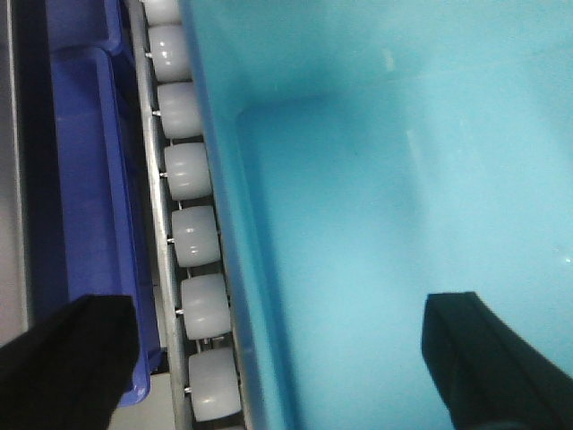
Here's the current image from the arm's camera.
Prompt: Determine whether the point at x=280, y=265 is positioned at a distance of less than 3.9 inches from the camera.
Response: Nope

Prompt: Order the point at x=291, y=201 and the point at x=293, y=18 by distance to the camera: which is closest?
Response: The point at x=293, y=18

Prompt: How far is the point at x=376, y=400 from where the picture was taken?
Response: 8.5 inches

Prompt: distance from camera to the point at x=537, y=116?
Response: 10.0 inches

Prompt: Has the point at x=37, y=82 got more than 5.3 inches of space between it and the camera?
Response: Yep

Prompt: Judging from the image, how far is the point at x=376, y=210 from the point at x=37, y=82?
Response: 7.9 inches

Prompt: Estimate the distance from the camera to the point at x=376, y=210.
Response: 9.3 inches

